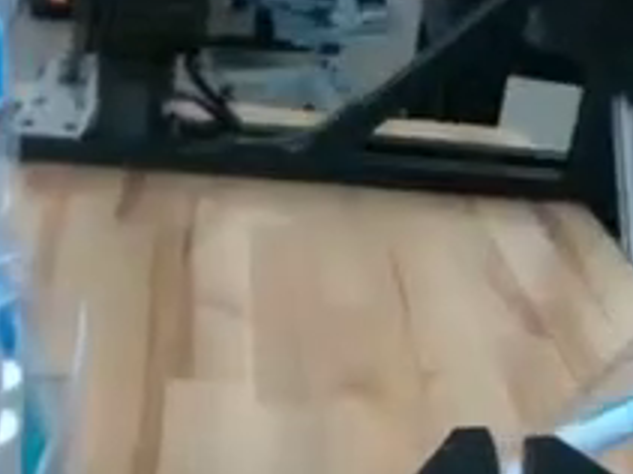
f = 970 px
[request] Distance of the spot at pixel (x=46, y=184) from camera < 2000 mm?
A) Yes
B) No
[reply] A)
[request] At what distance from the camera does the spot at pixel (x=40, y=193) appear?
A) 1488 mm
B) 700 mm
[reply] B)
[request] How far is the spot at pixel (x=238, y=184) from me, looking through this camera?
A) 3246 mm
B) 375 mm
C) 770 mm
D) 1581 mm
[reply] C)
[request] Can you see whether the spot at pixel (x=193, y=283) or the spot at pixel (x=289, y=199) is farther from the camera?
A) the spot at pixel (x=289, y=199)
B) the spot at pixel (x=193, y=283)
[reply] A)
